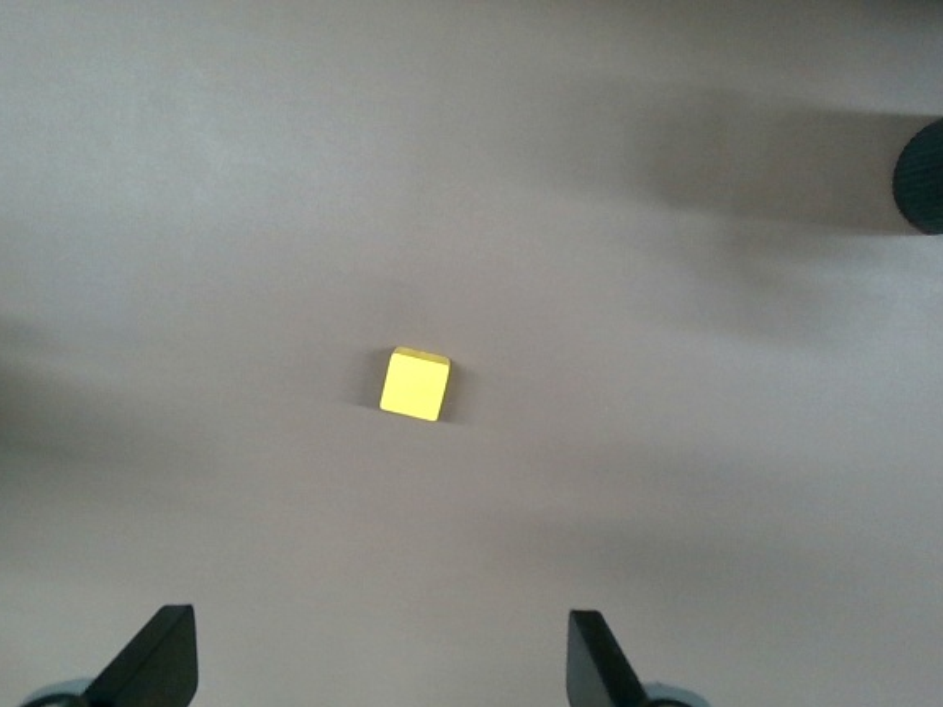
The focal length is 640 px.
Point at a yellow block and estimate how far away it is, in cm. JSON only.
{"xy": [416, 377], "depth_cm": 52.5}
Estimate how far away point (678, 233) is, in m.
0.540
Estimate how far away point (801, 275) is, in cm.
54.3
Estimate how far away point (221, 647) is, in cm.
63.4
